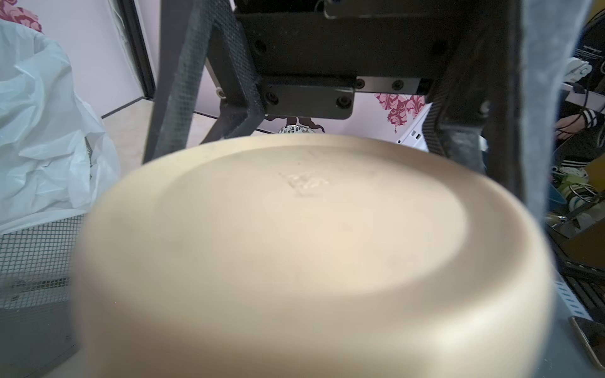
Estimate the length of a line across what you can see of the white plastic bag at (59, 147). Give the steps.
Actual size ≈ 14.2 cm
Edge pixels: (59, 46), (59, 219)
Size in the image = 219 − 46 = 173 px
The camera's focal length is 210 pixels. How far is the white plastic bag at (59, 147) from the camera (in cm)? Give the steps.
Depth = focal length × actual size / size in the image = 210 × 14.2 / 173 = 17.2 cm
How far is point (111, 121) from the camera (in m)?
0.58
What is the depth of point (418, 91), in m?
0.11
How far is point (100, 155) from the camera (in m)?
0.20
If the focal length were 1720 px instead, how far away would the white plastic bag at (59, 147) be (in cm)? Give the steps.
Depth = focal length × actual size / size in the image = 1720 × 14.2 / 173 = 141.2 cm
